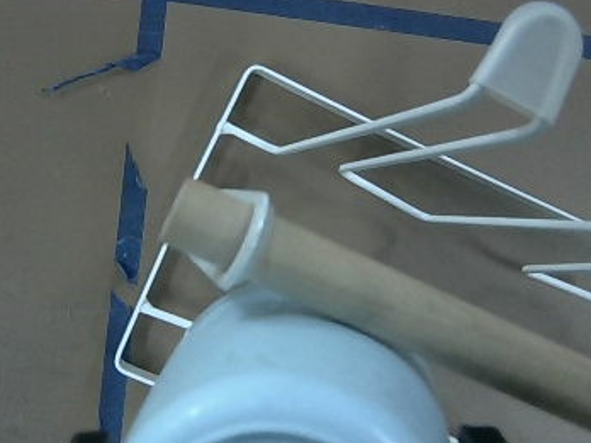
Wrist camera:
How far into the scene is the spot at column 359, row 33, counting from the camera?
322 mm.
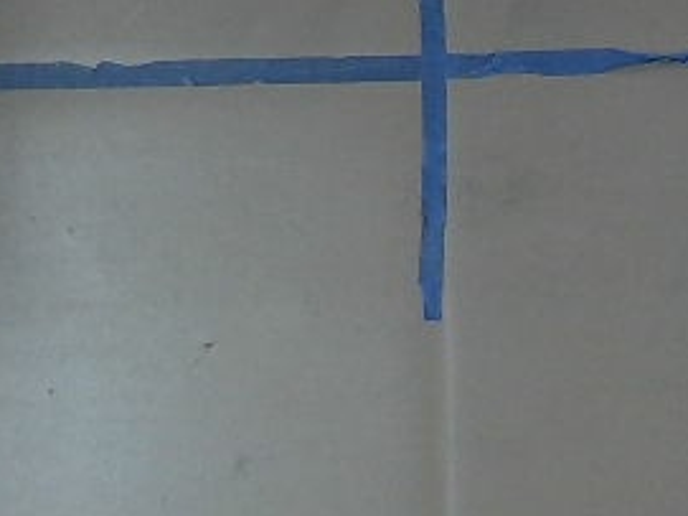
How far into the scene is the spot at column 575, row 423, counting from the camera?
477 mm.
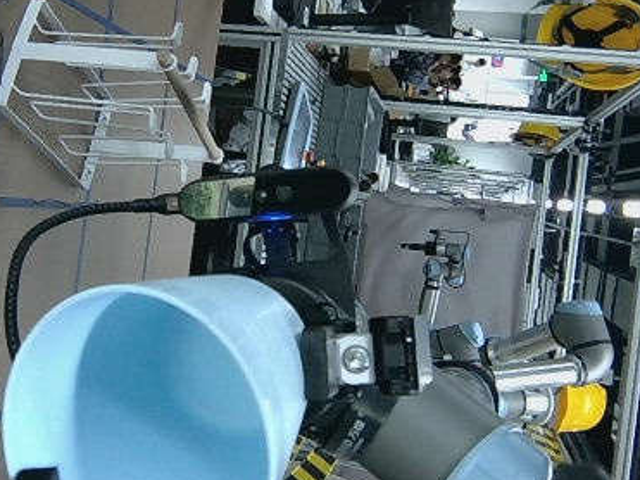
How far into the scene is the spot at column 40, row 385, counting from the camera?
211 mm.
